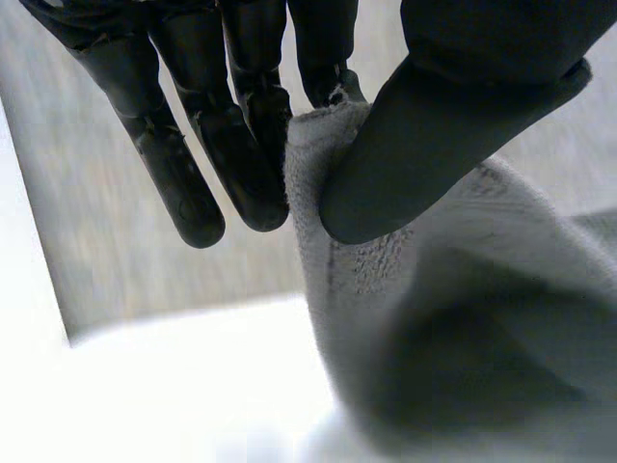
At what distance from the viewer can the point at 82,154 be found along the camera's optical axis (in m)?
0.518

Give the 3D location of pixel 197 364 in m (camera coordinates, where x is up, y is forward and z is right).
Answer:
(-0.149, 0.434, -0.129)

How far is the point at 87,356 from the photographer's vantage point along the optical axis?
48.8 centimetres

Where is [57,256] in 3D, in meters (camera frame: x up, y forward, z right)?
(-0.031, 0.538, -0.361)

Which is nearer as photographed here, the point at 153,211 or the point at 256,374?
the point at 256,374

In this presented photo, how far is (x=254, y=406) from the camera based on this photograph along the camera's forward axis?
0.349m

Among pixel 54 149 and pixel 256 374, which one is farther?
pixel 54 149

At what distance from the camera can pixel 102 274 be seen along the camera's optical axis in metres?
0.550

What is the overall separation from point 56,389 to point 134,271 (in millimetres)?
182

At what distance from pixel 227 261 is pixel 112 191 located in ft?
0.620

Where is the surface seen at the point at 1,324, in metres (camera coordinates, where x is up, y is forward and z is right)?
(-0.102, 0.426, -0.350)

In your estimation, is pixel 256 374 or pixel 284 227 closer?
pixel 256 374

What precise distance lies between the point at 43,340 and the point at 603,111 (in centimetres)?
89.3

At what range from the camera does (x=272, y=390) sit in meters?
0.368

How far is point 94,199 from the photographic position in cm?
53.1

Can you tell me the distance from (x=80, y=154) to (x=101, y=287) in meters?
0.192

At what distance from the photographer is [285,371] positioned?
0.396m

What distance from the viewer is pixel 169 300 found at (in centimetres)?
56.9

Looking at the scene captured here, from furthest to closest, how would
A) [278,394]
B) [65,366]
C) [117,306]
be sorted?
[117,306] > [65,366] > [278,394]

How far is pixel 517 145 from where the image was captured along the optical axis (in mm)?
594

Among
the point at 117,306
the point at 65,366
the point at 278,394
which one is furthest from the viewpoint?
the point at 117,306

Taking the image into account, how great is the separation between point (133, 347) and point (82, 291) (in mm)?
134

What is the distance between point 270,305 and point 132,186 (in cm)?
26.2
